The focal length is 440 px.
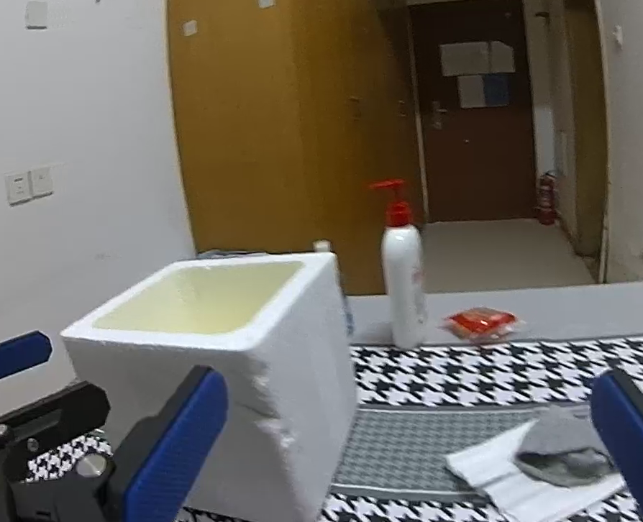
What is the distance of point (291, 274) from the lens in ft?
1.268

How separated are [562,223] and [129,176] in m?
3.144

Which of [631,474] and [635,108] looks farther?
[635,108]

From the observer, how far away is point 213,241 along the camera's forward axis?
184.8 centimetres

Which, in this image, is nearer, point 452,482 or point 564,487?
point 564,487

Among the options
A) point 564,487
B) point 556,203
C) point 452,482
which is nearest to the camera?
point 564,487

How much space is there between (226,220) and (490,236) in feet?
7.672

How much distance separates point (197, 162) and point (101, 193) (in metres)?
0.479

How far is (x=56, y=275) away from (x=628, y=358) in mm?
1425

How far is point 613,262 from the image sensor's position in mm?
1794

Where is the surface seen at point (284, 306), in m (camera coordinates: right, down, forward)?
(-0.024, 0.029, 0.284)

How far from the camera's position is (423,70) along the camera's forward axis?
11.828 feet

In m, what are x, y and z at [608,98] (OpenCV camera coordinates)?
(1.322, -0.779, 1.654)

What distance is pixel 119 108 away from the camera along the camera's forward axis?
1432mm

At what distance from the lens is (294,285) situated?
320 mm

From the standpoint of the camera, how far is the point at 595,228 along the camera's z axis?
7.962 feet

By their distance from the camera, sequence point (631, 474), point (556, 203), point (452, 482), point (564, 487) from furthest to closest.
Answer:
point (556, 203)
point (452, 482)
point (564, 487)
point (631, 474)

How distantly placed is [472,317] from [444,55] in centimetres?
362.8

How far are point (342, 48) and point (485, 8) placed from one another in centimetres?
217.2

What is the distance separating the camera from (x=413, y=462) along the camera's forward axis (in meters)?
0.337

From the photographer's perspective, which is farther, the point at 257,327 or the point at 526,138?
the point at 526,138

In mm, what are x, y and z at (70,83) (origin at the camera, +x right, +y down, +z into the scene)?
(-861, -558, 1201)

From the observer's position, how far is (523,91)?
3334 mm
